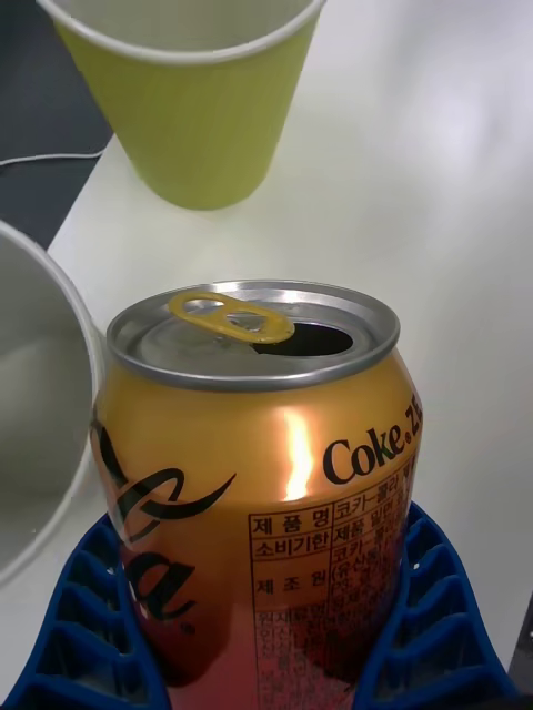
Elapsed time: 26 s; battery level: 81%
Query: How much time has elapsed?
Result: The elapsed time is 26 seconds.
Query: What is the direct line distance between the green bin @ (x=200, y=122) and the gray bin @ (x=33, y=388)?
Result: Roughly 11.1 inches.
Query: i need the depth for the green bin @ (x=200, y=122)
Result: Close to 11.9 inches.
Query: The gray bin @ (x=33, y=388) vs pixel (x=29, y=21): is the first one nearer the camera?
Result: yes
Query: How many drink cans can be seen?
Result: Just one can
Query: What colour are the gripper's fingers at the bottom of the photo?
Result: Blue
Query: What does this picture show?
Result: A blue gripper holds an opened drink can with Korean text on it, with a yellow-green container and a whitish container nearby on a white surface.
